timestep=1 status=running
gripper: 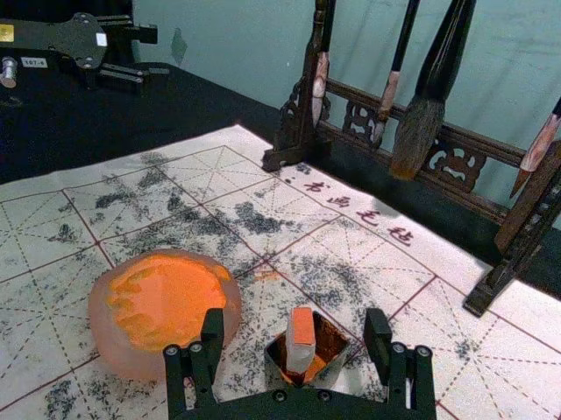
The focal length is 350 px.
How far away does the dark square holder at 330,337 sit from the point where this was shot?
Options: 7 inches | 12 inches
7 inches

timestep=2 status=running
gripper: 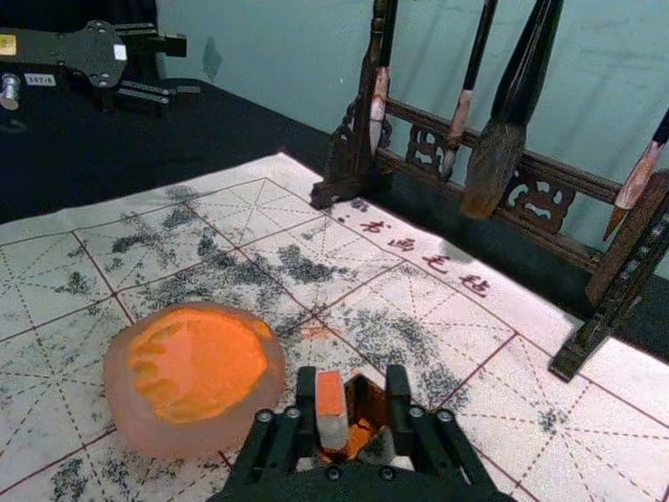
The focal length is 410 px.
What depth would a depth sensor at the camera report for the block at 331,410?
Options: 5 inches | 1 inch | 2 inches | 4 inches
5 inches

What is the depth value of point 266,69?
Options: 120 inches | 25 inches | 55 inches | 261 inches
25 inches

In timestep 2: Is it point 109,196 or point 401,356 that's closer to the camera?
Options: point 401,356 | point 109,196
point 401,356

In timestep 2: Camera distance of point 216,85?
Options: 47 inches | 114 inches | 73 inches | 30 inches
30 inches

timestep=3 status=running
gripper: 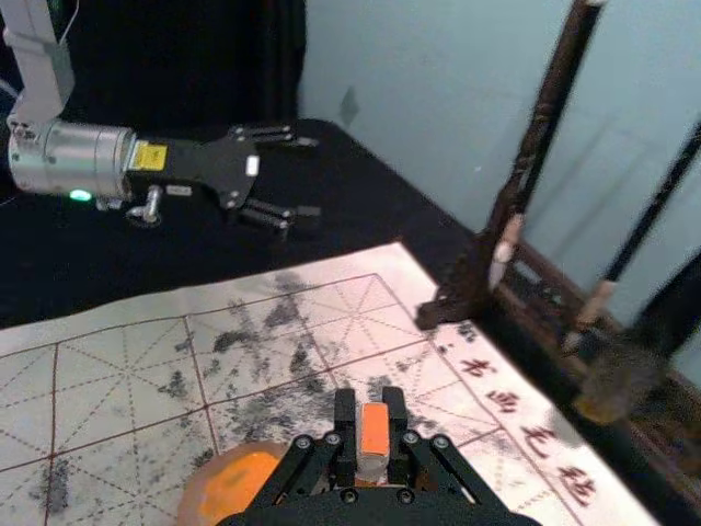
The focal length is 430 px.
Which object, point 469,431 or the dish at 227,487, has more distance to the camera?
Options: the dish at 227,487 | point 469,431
point 469,431

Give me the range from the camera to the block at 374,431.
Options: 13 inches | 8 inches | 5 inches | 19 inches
5 inches

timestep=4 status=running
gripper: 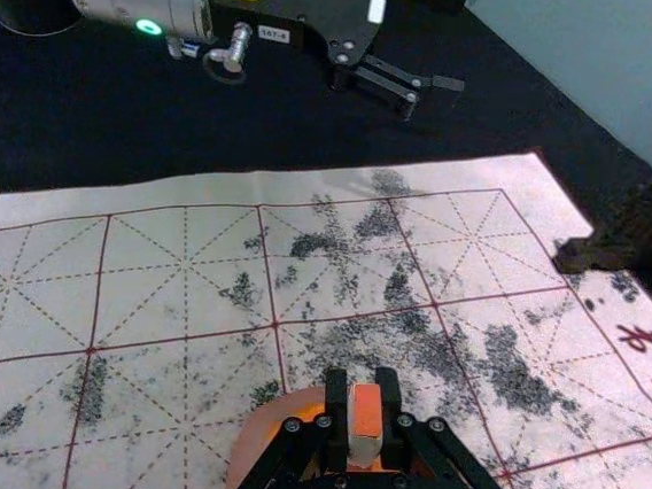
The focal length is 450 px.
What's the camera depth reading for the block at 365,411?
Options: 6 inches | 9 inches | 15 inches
6 inches

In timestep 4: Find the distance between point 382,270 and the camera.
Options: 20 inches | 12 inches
12 inches

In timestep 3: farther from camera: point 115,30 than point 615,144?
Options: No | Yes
Yes

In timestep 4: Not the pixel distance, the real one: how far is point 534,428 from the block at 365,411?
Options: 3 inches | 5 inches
5 inches

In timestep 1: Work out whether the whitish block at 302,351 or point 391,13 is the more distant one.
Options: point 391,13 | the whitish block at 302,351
point 391,13

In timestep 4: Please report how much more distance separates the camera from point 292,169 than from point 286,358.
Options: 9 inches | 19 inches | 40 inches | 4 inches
4 inches

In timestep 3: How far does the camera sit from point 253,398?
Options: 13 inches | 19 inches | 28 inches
13 inches

